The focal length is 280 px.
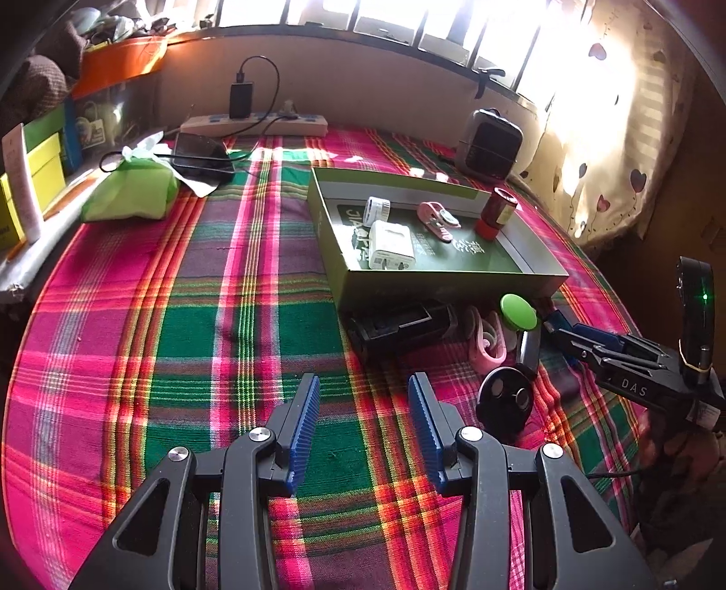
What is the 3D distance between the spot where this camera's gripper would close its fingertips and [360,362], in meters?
0.027

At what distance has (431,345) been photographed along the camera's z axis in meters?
0.177

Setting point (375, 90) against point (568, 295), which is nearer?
point (568, 295)

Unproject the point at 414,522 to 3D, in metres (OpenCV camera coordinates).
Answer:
(0.026, 0.105, 0.106)

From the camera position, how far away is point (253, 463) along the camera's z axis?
0.064 m

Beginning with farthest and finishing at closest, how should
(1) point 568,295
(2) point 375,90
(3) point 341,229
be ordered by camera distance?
1. (2) point 375,90
2. (1) point 568,295
3. (3) point 341,229

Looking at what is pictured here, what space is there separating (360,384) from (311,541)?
89 mm

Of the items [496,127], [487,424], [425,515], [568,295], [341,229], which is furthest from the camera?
[496,127]

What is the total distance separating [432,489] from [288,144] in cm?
44.2

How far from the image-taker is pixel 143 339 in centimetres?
13.1

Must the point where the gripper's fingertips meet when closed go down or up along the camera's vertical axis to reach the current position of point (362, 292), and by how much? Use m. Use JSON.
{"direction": "up", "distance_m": 0.044}

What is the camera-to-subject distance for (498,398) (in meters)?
0.140

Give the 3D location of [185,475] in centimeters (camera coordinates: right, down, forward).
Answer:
(-4.7, 4.5, 5.4)

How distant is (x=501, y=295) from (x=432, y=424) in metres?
0.171

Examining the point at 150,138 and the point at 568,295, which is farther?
the point at 568,295

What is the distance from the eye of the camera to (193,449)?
0.346ft

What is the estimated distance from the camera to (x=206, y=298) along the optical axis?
0.162 meters

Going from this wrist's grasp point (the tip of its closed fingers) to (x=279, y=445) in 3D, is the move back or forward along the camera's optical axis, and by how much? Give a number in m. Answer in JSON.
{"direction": "back", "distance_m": 0.057}

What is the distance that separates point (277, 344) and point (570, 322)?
28.9cm

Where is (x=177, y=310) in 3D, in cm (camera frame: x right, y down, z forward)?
(-11.7, 0.1, 15.0)

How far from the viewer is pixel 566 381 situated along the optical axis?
185 millimetres

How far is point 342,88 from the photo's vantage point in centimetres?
44.8

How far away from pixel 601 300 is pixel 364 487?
41.5 cm

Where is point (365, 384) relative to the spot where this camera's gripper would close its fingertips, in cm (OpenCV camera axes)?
(0.2, 0.8, 2.1)

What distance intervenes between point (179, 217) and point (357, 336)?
19.8cm

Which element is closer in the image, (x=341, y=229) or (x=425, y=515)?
(x=425, y=515)

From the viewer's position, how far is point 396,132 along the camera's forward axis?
1.773 feet
